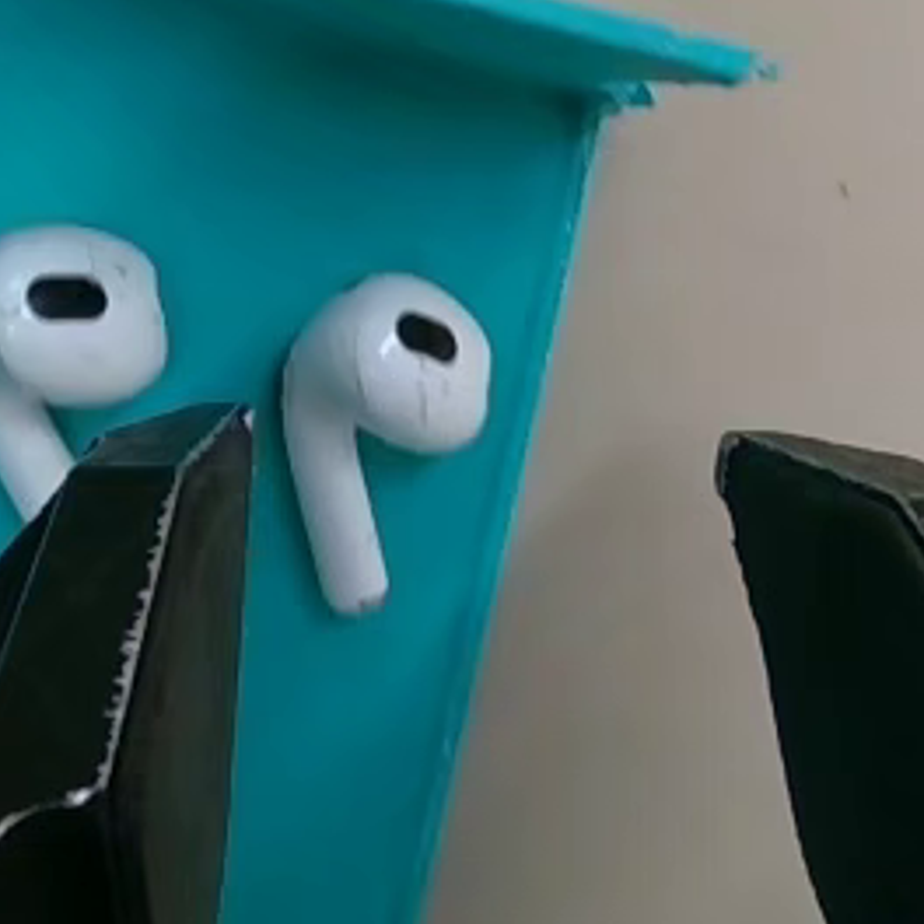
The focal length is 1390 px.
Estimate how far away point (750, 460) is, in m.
0.104
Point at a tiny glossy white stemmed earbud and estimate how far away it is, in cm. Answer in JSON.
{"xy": [393, 362], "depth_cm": 11.9}
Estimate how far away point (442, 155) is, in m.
0.125
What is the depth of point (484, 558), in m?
0.131
